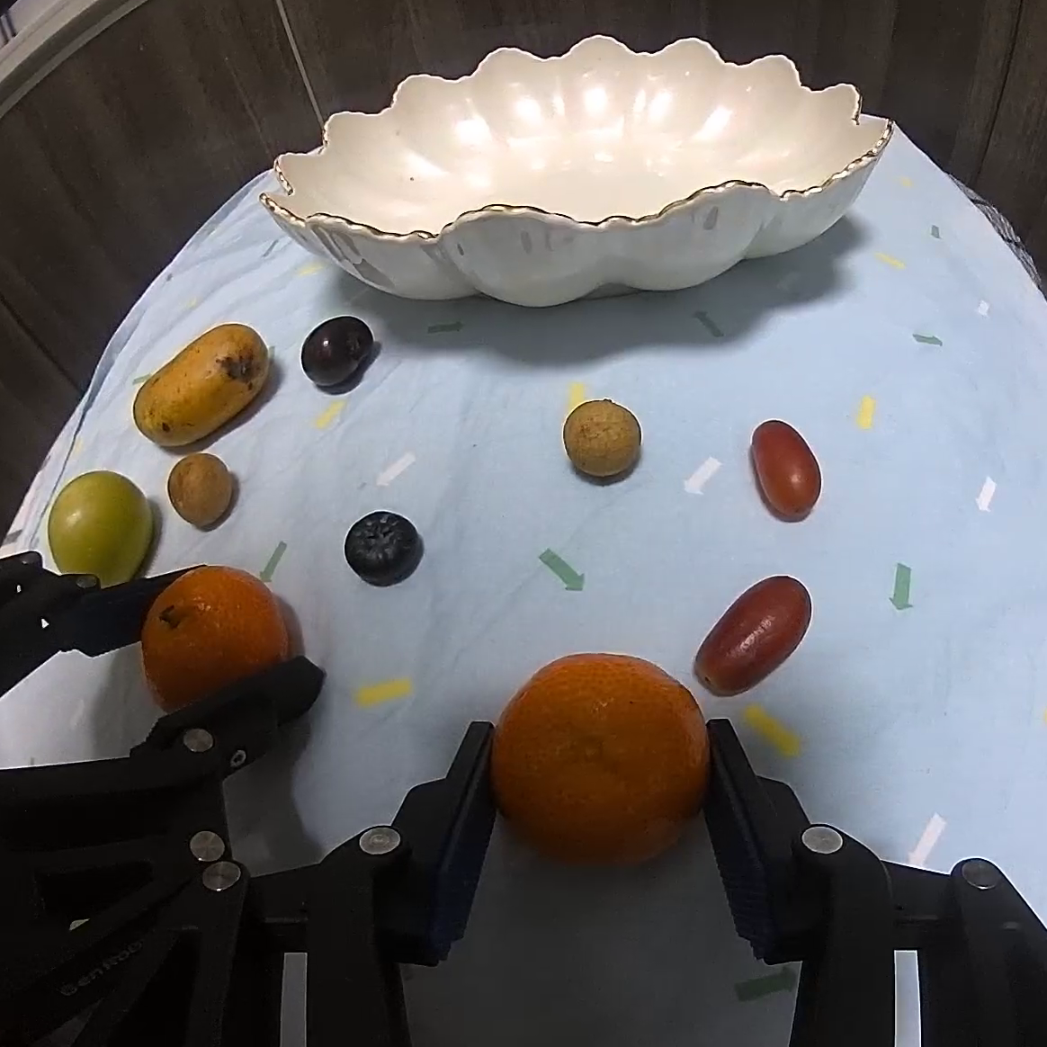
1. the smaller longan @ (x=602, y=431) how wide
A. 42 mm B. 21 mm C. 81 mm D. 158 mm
B
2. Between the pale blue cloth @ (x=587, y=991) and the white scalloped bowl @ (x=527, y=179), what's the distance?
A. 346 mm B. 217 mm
A
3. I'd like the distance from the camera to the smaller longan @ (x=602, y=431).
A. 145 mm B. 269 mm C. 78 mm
A
